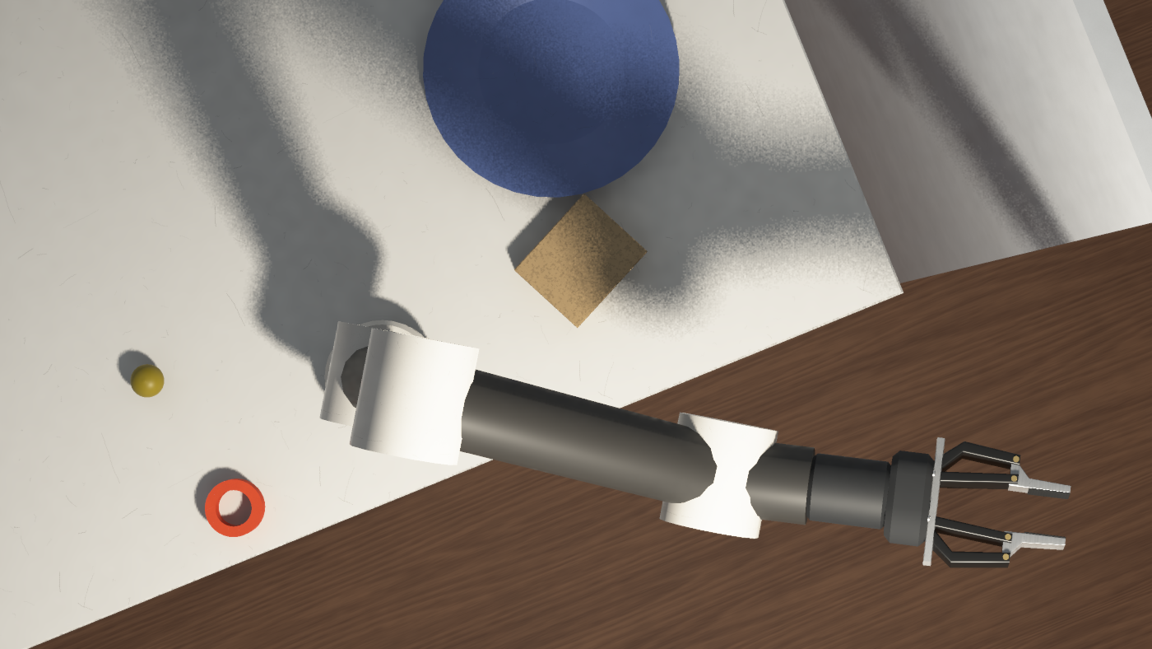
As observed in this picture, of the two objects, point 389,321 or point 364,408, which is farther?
point 389,321

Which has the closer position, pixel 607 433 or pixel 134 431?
pixel 607 433

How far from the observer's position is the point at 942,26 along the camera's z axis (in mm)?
2039

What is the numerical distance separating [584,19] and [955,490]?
1.163 metres

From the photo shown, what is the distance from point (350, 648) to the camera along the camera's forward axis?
9.640ft

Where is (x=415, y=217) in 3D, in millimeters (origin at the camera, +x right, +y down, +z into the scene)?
(-144, -96, 2009)

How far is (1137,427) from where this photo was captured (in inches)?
115.95

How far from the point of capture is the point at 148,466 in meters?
2.005

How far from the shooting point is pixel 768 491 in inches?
66.48

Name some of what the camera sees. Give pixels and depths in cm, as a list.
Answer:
- plate [550,88]: 200.7 cm
- ball [146,380]: 197.7 cm

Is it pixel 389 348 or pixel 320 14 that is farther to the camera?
pixel 320 14

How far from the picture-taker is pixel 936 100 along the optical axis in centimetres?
219.8

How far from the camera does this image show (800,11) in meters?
2.787

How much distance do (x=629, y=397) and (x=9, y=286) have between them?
56.2 cm

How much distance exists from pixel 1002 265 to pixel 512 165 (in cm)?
113.5

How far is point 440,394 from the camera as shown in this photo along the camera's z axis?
1548 mm

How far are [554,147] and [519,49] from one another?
0.307 feet

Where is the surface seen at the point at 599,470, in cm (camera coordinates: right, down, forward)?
(1.7, 10.6, 163.9)
